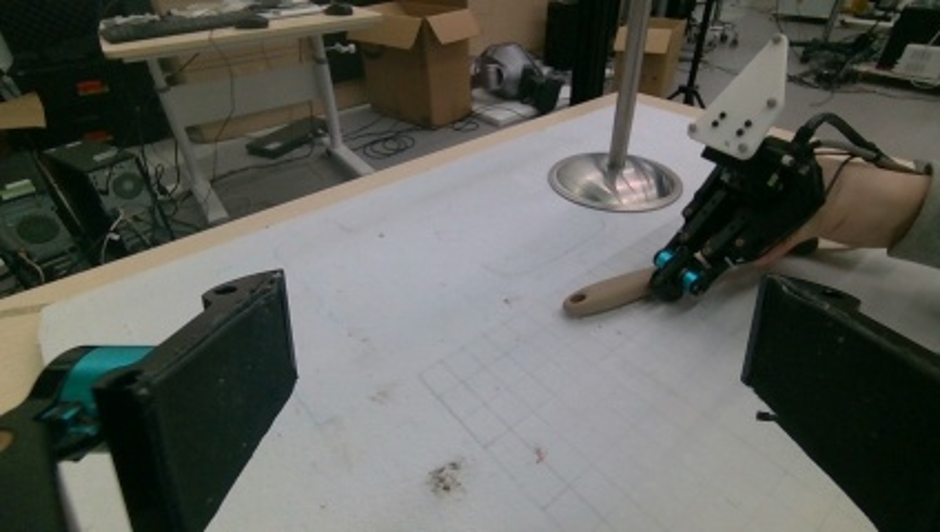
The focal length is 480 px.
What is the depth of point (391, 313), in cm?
38.2
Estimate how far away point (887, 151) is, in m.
2.051
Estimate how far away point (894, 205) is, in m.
0.333
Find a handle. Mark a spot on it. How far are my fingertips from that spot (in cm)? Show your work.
Where the fingertips would meet: at (511, 297), depth ≈ 11.4 cm
Handle: at (608, 295), depth ≈ 37.1 cm
Forward = object depth - fingertip depth = 37.1 - 11.4 = 25.7 cm
Right of the fingertips ≈ 9.7 cm
Down from the fingertips ≈ 1.6 cm
Straight-line distance = sqrt(forward^2 + right^2 + down^2) = sqrt(25.7^2 + 9.7^2 + 1.6^2) = 27.5 cm
